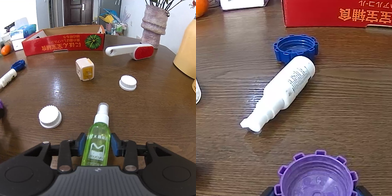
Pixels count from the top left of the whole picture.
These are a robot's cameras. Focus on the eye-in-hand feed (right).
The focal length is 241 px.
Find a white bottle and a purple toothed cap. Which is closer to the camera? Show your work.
White bottle: at (283, 93), depth ≈ 21.4 cm
Purple toothed cap: at (318, 195), depth ≈ 15.5 cm
Comparison: 15.5 < 21.4
Closer to the camera: purple toothed cap
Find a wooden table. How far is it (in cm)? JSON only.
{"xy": [382, 113], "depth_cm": 23.0}
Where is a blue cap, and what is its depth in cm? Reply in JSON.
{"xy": [297, 49], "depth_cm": 29.2}
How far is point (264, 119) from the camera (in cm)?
20.3
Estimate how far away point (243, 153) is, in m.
0.198
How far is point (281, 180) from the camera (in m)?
0.147
